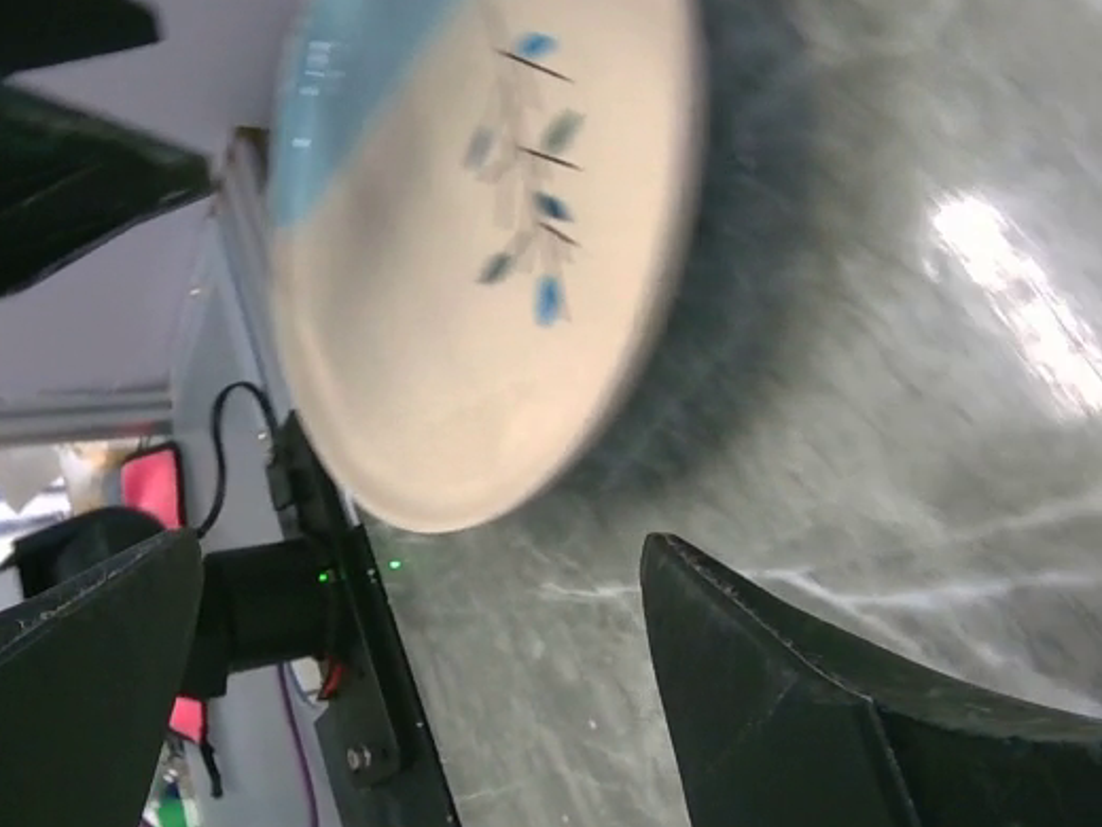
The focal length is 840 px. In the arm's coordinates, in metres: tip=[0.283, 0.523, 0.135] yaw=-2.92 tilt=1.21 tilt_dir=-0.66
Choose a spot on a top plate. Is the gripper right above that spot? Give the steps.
Top plate: at (488, 128)
Going straight down, the gripper lands at: (806, 507)
Offset right in the picture ≈ -0.067 m
Offset up in the picture ≈ 0.101 m
Picture right, in the arm's axes = (cos(yaw), sin(yaw)) = (cos(-2.92), sin(-2.92)) = (-0.976, -0.220)
Picture up, in the arm's axes = (-sin(yaw), cos(yaw)) = (0.220, -0.976)
Move = offset right * picture right + offset up * picture up = -0.067 * (-0.976, -0.220) + 0.101 * (0.220, -0.976) = (0.088, -0.084) m
New position = tip + move = (0.283, 0.523) + (0.088, -0.084) = (0.371, 0.439) m
Distance to move = sqrt(0.088^2 + (-0.084)^2) = 0.122 m
Lined up (within 0.02 m)? 0.122 >= 0.02, so no
